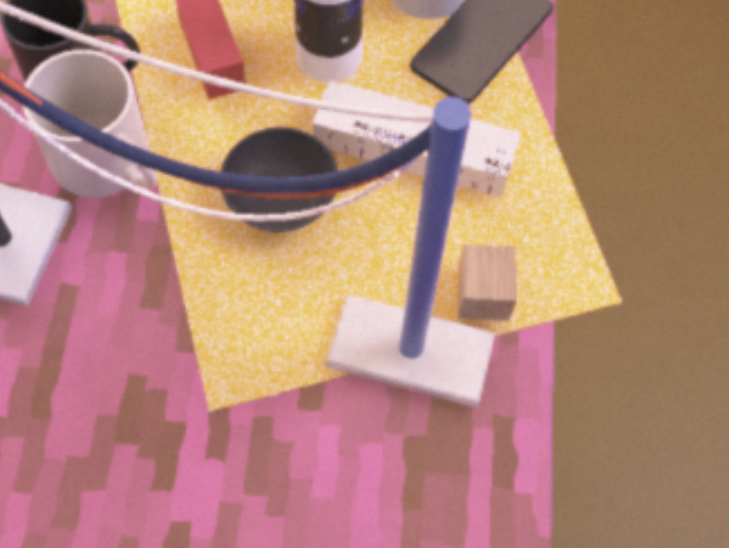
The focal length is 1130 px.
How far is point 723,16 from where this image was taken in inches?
82.36

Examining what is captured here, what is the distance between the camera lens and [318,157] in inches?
38.03

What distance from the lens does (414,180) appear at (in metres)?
0.980

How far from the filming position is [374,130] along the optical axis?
956 millimetres

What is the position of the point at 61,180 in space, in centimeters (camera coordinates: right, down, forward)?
(-25.4, -7.9, 95.6)

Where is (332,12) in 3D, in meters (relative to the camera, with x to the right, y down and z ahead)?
(-0.027, -0.216, 0.924)

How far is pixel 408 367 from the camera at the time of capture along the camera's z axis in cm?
89.6

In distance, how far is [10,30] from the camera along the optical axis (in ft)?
3.094

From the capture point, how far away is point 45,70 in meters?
0.916

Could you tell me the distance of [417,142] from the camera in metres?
0.618

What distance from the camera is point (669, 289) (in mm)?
1859
